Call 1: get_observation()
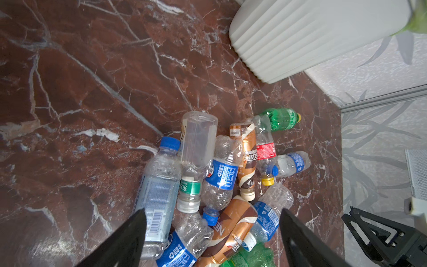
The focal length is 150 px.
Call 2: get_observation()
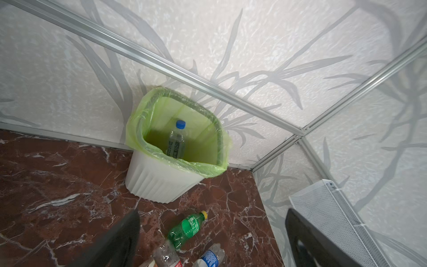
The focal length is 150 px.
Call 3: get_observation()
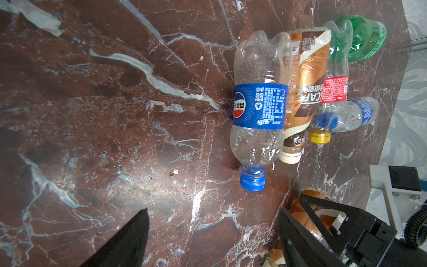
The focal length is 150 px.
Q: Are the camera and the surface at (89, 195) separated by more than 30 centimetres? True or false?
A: False
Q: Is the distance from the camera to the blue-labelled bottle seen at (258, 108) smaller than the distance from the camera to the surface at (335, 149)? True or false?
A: True
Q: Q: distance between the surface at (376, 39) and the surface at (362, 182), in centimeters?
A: That's roughly 44.9 centimetres.
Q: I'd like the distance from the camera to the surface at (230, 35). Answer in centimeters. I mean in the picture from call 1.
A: Looks like 39.0 centimetres.
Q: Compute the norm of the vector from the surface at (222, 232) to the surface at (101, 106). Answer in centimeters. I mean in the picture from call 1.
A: Somewhere around 28.8 centimetres.
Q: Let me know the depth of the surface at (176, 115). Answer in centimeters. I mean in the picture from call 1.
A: Looks like 30.4 centimetres.
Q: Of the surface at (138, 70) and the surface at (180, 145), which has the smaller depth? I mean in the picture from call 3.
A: The surface at (138, 70) is closest.
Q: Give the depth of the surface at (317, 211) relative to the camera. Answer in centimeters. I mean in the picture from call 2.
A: Estimated at 67.2 centimetres.
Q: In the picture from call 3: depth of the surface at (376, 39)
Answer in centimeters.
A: It's 24.0 centimetres away.
